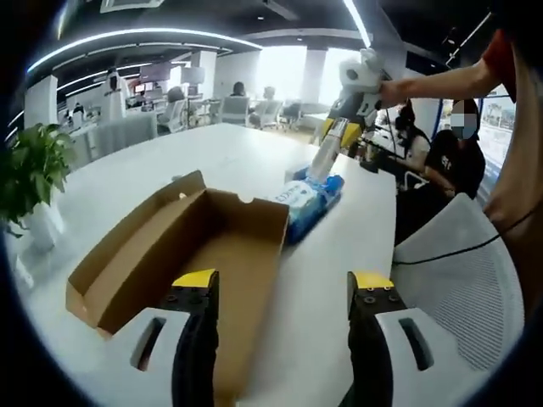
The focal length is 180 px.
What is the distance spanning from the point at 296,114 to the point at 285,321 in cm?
481.8

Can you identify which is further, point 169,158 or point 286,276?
point 169,158

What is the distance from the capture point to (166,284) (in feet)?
0.68

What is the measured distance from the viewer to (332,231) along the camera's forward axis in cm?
38.3

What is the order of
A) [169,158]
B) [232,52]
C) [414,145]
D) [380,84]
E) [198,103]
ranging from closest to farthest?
[380,84] < [169,158] < [414,145] < [198,103] < [232,52]

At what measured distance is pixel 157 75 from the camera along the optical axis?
206.2 cm

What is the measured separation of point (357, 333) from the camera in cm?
6.2

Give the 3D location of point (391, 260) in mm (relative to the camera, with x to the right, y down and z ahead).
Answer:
(244, 138, 317)

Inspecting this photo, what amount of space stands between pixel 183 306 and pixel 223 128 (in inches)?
45.88

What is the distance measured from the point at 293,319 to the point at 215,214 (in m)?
0.23

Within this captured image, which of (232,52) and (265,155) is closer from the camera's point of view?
(265,155)

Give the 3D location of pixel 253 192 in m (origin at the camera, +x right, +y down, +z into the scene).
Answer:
(-0.068, -0.011, 0.471)

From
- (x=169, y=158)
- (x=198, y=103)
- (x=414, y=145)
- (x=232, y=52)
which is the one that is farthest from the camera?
(x=232, y=52)

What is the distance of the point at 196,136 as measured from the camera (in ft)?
2.92

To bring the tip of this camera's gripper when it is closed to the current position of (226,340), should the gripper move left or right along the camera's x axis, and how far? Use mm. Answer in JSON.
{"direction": "left", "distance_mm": 65}

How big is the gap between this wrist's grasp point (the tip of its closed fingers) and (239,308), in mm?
147

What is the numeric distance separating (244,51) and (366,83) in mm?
6387

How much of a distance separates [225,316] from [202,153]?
631 mm

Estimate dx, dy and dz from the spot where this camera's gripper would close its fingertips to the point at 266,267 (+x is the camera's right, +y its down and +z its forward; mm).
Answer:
(-18, 66, 157)

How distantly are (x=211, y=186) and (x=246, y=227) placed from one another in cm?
21.7

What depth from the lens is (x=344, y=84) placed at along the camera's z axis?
0.27m

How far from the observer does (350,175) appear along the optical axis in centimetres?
66.9

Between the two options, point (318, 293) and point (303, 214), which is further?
point (303, 214)

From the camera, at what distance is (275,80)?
15.038 ft

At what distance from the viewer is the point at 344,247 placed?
1.131 ft

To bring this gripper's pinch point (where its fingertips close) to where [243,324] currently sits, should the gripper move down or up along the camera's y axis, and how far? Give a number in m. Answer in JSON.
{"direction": "down", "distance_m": 0.120}

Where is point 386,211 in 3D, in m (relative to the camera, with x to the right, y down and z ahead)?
(0.328, 0.044, 0.479)
